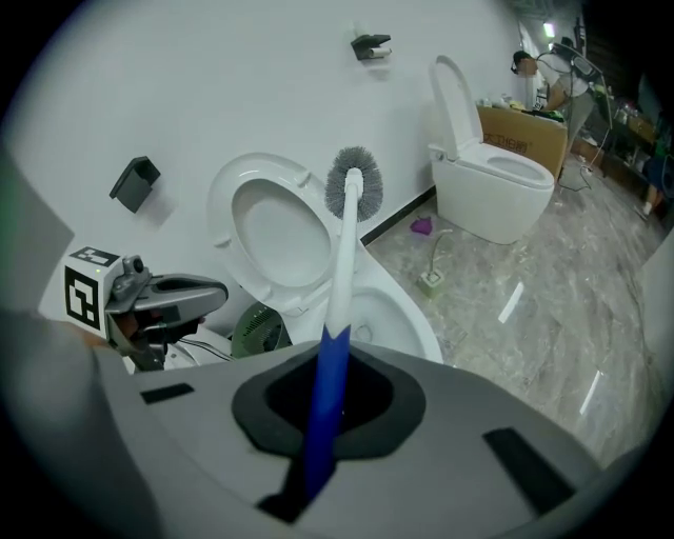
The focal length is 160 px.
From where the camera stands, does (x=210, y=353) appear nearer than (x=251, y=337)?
Yes

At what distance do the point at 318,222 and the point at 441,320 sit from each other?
715 millimetres

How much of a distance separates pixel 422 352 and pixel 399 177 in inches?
38.62

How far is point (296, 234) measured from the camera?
17.89 inches

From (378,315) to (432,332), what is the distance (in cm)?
24.9

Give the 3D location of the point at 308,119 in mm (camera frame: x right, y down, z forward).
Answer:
(-118, -614, 524)

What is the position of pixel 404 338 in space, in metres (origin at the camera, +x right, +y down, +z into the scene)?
(0.222, 0.235, 0.465)

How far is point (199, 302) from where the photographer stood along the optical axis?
14.1cm

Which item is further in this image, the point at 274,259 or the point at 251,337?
the point at 251,337

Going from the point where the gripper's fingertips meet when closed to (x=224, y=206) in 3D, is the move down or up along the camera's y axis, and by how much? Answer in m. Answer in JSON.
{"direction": "up", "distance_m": 0.192}

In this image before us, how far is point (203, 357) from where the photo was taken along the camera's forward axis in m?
0.50

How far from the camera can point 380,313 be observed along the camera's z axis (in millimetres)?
568

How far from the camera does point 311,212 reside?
435 mm

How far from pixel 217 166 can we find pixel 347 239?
69.2 centimetres

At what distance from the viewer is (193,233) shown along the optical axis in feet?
1.83

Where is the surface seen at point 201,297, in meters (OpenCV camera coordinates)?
(-0.147, 0.035, 0.142)

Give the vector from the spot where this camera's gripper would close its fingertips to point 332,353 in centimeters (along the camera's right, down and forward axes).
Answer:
(0.5, -0.6, -2.8)

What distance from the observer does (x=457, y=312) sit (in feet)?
2.14

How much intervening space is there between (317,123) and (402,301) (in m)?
0.77

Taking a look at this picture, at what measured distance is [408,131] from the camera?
729 millimetres

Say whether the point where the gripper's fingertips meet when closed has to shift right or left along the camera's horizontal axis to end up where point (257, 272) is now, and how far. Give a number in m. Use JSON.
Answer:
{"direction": "left", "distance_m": 0.205}

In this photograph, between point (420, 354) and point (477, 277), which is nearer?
point (420, 354)

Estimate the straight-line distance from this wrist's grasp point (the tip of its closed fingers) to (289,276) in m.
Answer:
0.38

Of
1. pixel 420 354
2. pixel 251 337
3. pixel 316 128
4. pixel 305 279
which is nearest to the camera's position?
pixel 420 354

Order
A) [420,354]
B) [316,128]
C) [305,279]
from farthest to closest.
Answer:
[316,128] > [305,279] > [420,354]

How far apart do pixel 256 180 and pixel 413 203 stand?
1112 mm

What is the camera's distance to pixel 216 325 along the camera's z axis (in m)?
0.86
